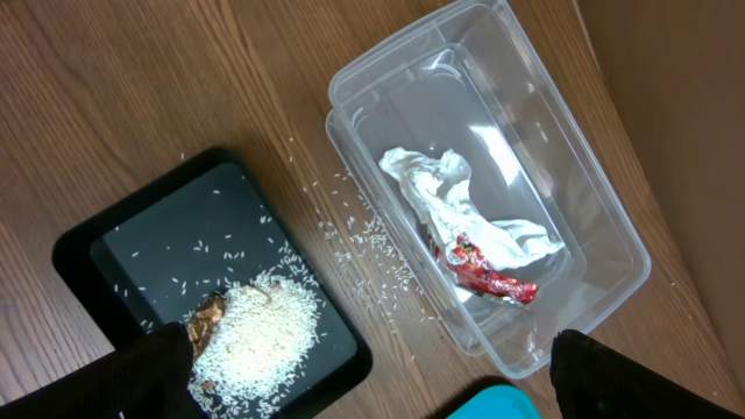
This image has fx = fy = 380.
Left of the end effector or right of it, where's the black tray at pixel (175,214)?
left

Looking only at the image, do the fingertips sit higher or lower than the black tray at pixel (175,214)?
lower

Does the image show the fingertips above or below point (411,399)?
above

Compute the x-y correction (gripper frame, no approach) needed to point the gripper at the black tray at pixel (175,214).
20 centimeters left, 10 centimeters down

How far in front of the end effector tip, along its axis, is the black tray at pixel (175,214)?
around 27 centimeters

